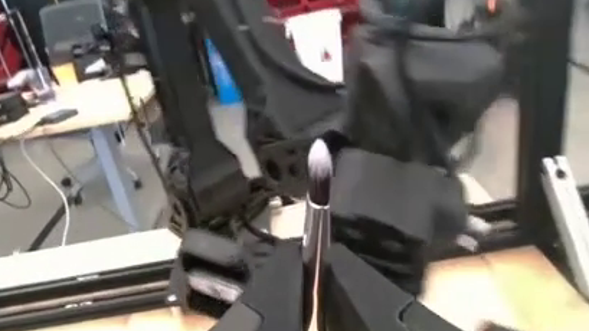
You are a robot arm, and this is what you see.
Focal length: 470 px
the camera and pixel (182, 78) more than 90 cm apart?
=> No.
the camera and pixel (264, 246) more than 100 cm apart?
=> No.
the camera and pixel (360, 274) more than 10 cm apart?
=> No.
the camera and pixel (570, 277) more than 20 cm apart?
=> Yes.
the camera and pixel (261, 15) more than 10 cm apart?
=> Yes.
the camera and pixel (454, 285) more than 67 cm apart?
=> No.
